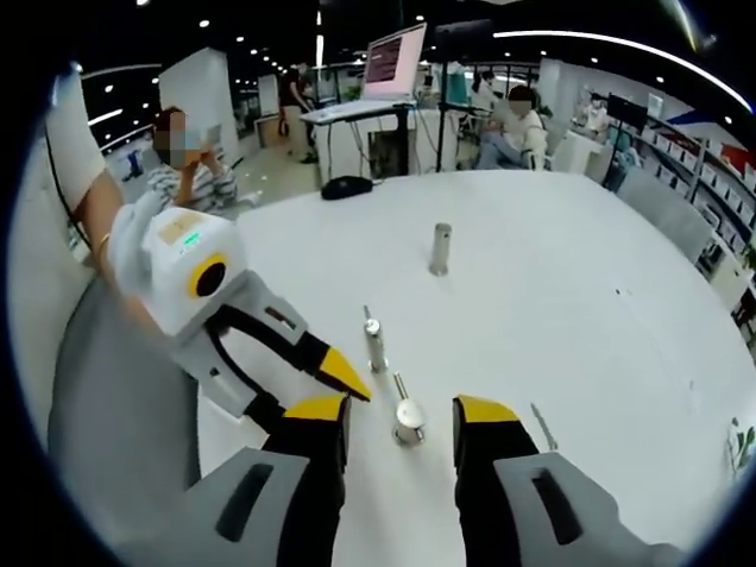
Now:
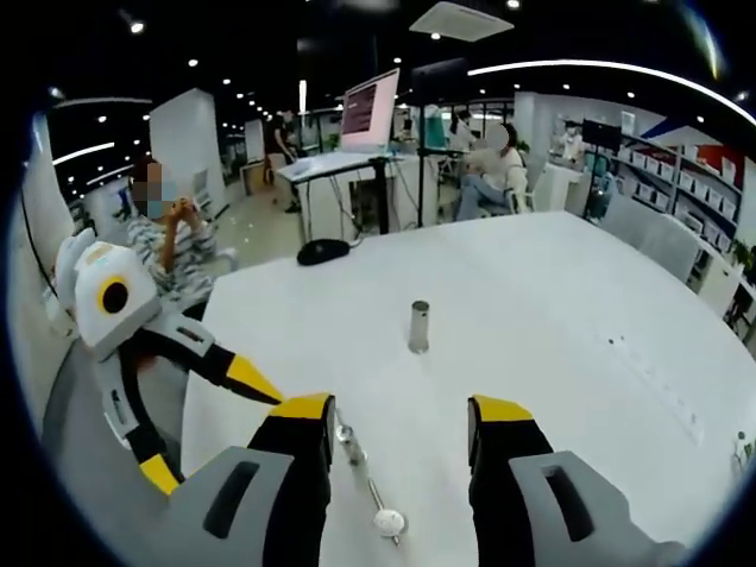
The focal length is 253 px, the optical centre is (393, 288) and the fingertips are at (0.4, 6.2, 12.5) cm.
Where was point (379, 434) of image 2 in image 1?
[401, 344]
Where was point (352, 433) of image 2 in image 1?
[380, 328]
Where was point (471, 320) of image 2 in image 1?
[488, 253]
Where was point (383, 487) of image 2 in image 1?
[407, 382]
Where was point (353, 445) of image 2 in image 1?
[379, 342]
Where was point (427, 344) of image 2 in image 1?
[446, 268]
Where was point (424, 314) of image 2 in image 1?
[446, 235]
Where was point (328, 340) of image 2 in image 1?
[352, 262]
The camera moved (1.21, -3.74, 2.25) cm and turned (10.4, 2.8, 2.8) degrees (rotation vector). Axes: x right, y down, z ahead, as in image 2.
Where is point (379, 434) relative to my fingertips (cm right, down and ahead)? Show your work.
Same point in image 1: (401, 344)
Lens distortion: too large to triangulate
Estimated depth ≈ 20.9 cm
Right of the camera ≈ -1.3 cm
Down from the camera ≈ 13.8 cm
Offset = (right, down, depth) − fingertips = (-1.3, 13.8, 20.9) − (0.4, 6.2, 12.5) = (-1.7, 7.6, 8.4) cm
Would closing now pinch that exact spot? no
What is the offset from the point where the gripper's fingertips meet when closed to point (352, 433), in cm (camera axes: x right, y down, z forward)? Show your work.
Same point in image 1: (380, 328)
Lens distortion: too large to triangulate
Estimated depth ≈ 15.5 cm
Right of the camera ≈ -2.9 cm
Down from the camera ≈ 10.2 cm
Offset = (right, down, depth) − fingertips = (-2.9, 10.2, 15.5) − (0.4, 6.2, 12.5) = (-3.3, 4.0, 3.0) cm
Would closing now pinch that exact spot? no
